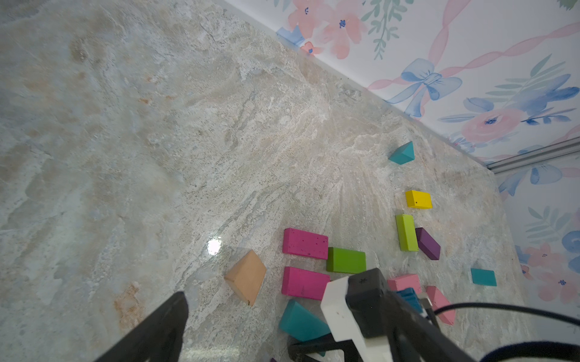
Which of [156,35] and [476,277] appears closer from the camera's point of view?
[156,35]

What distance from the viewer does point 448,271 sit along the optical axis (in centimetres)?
40.8

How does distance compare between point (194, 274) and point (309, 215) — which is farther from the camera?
point (309, 215)

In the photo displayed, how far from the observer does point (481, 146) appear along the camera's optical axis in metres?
0.628

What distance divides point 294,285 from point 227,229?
9.8 cm

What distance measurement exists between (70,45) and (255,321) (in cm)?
33.1

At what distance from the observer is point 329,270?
10.69 inches

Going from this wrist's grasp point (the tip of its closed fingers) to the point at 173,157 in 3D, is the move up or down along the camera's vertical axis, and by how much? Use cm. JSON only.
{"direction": "up", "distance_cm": 7.9}

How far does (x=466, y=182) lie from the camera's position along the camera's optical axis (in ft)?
1.829

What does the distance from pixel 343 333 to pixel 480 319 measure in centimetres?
48.1

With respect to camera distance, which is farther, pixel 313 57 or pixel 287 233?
pixel 313 57

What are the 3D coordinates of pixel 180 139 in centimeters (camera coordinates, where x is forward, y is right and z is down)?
(23.3, -12.1, -4.8)

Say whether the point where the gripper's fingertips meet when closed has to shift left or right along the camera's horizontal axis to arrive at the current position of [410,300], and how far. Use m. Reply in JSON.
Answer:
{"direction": "right", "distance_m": 0.098}

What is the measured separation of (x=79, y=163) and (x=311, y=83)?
33.2 cm

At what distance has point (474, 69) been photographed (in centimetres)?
42.0

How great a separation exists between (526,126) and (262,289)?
0.780 m

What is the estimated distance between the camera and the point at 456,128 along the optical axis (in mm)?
569

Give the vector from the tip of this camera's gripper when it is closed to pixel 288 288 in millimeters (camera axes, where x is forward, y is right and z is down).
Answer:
(135, 3, 60)

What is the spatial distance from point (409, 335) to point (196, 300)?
0.191m

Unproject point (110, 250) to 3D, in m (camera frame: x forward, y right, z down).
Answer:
(0.180, -0.155, 0.055)

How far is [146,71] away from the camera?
236 mm

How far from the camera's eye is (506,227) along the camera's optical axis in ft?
1.983

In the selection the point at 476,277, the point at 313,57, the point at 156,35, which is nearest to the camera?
the point at 156,35

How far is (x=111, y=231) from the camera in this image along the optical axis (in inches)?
7.23

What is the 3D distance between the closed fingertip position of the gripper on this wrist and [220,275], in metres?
0.144

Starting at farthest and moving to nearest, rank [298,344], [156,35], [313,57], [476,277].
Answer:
[476,277], [313,57], [156,35], [298,344]

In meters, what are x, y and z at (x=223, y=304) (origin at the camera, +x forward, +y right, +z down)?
(0.209, -0.064, 0.116)
